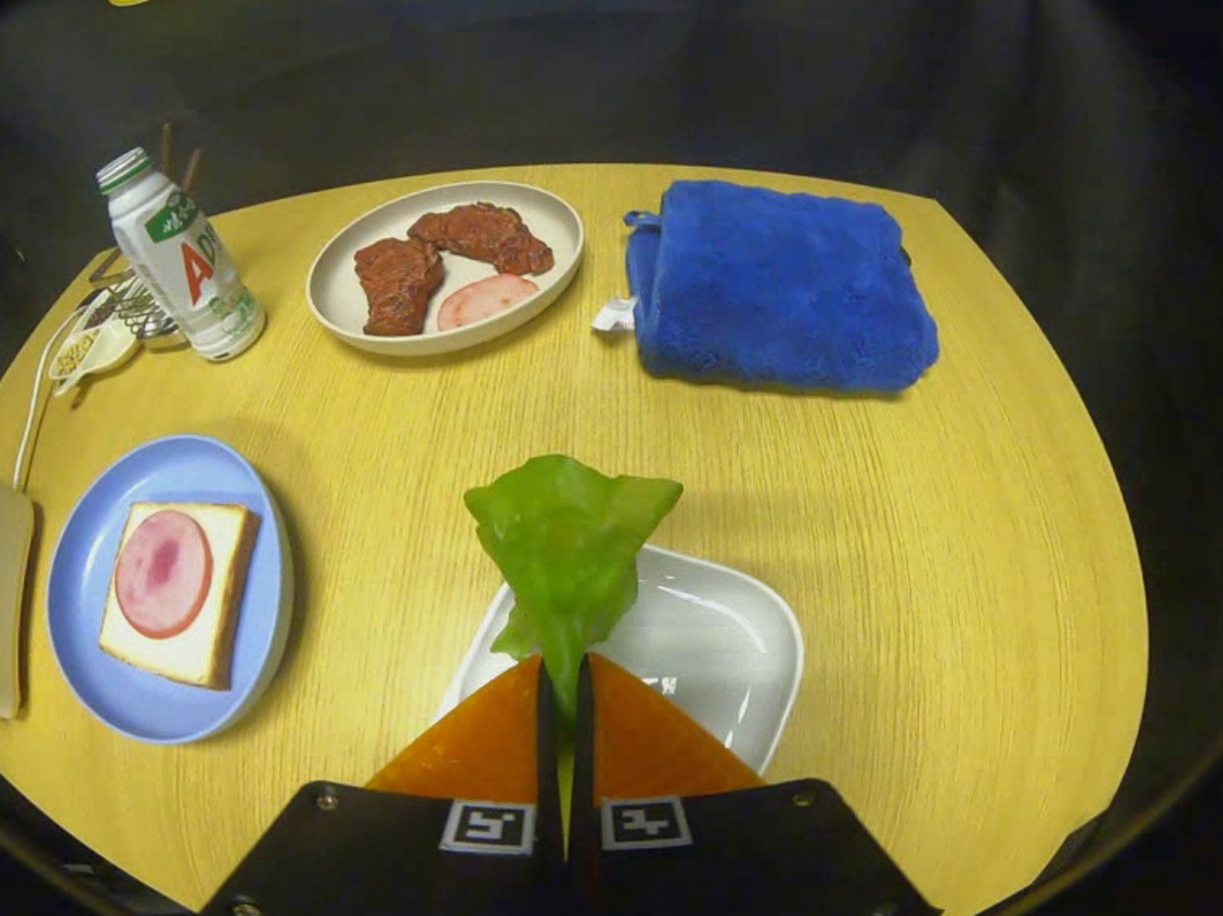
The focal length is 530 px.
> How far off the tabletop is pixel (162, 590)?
1.3 inches.
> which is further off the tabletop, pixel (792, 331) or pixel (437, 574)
Pixel (792, 331).
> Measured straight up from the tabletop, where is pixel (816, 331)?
1.8 inches.
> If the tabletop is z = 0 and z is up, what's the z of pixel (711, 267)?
2.4 inches.
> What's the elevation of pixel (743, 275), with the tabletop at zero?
2.3 inches.
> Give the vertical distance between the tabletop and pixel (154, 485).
0.9 inches.
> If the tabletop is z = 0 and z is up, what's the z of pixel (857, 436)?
0.0 inches.
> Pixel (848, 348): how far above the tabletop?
1.5 inches.
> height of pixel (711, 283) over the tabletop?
2.3 inches.
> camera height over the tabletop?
9.5 inches.
